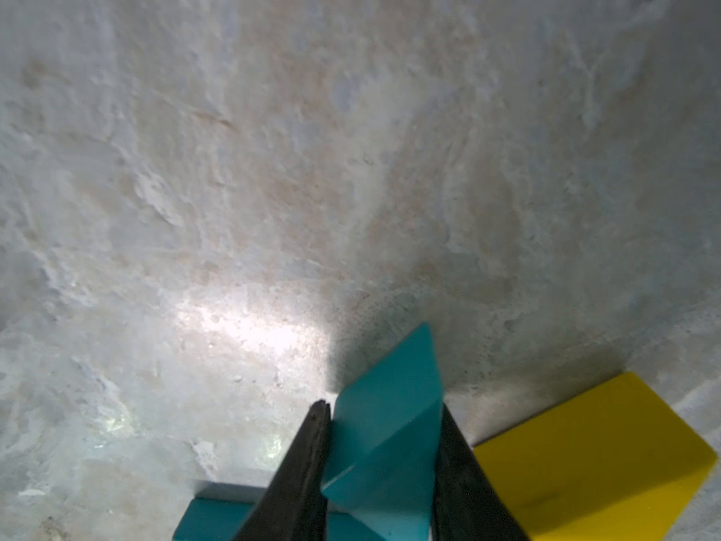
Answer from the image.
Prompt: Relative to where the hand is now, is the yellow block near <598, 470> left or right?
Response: right

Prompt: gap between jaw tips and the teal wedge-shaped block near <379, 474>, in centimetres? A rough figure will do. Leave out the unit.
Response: 2

